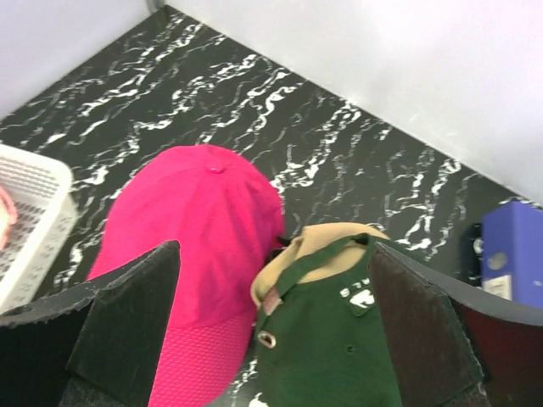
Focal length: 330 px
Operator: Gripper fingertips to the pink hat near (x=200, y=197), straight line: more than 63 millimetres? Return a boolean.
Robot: True
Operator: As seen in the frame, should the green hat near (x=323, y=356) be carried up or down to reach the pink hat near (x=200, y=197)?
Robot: up
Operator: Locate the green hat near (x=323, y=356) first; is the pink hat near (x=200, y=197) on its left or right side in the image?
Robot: left
